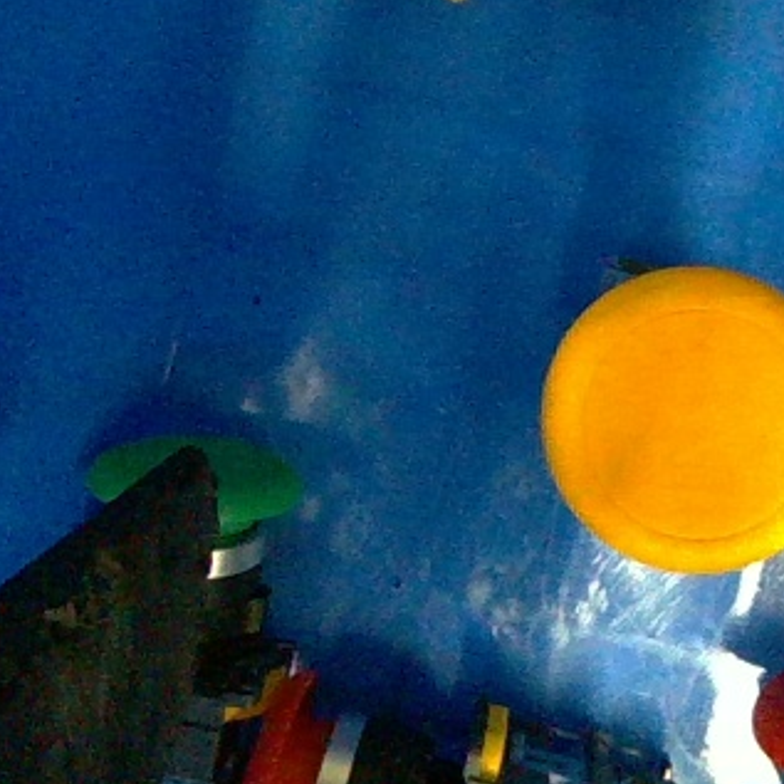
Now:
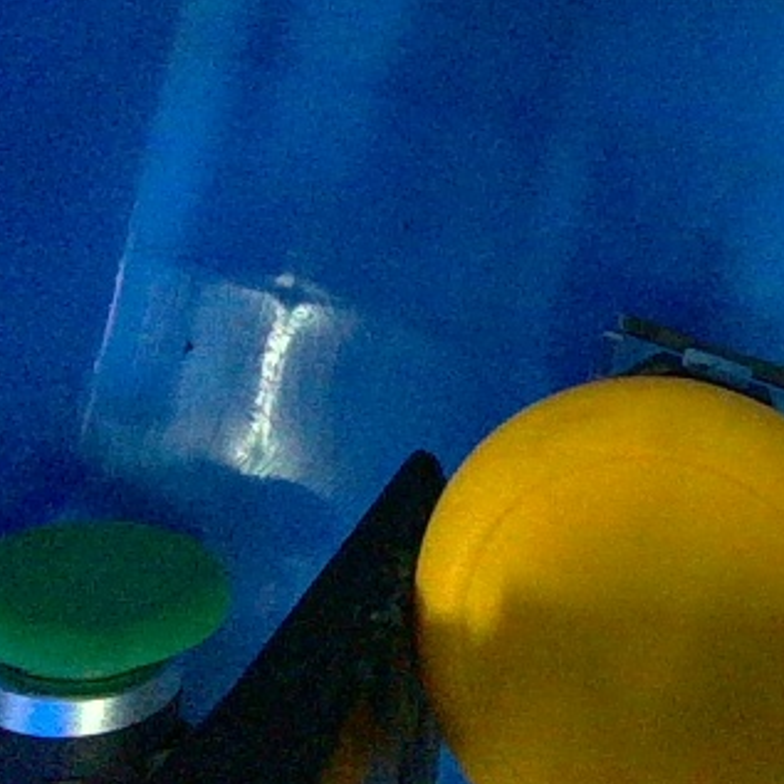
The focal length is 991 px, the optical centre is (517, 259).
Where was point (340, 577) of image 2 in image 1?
on the gripper
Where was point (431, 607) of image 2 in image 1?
moved
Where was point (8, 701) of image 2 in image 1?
hidden
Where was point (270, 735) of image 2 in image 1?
on the gripper
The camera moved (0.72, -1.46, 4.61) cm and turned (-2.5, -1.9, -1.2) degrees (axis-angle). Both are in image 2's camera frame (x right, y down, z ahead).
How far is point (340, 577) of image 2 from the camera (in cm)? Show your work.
Match in image 1: it moves with the camera, so can't triangulate
Estimated depth ≈ 7.9 cm
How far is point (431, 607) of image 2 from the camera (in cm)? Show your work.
Match in image 1: it moved, so can't triangulate
Estimated depth ≈ 7.6 cm
